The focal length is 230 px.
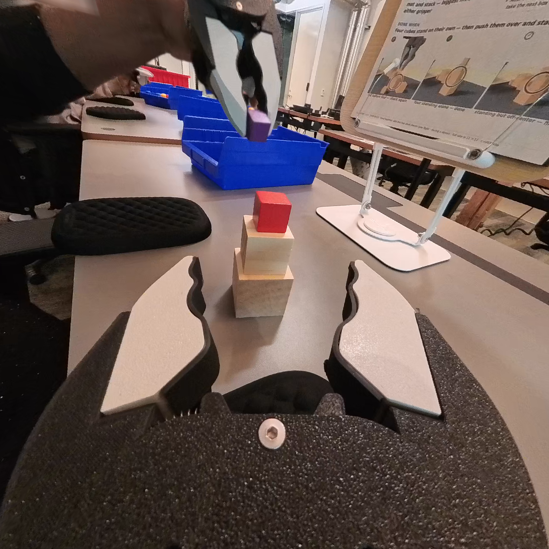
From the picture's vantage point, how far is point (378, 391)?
0.202ft

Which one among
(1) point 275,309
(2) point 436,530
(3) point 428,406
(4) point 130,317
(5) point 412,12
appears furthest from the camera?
(5) point 412,12

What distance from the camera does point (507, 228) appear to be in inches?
113.29

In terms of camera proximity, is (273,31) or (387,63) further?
(387,63)

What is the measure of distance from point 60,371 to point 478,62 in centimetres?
53.0

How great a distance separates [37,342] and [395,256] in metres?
0.442

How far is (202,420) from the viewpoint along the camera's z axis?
51 millimetres

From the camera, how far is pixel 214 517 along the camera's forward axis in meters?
0.039

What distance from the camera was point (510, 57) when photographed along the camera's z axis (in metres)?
0.256

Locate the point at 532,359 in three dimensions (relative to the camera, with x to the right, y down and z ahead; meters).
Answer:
(0.280, 0.092, 0.250)

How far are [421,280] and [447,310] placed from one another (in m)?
0.058

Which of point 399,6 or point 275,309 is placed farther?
point 399,6

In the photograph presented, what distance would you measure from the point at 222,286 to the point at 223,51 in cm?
22.2

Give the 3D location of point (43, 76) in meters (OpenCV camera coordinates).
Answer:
(-0.265, -0.227, 0.264)

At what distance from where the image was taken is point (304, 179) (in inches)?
23.59

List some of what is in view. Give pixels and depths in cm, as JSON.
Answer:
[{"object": "big pale wood block", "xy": [261, 297], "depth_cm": 21.6}, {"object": "red cube", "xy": [272, 212], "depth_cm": 17.9}, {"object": "smaller wood block", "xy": [267, 252], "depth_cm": 19.3}, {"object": "table", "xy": [133, 178], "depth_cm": 46.2}, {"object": "blue bin", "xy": [261, 166], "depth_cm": 49.8}, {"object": "printed sheet", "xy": [445, 74], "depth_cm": 30.2}]

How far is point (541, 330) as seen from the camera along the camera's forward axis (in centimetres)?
29.2

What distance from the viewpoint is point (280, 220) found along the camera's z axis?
0.185 meters
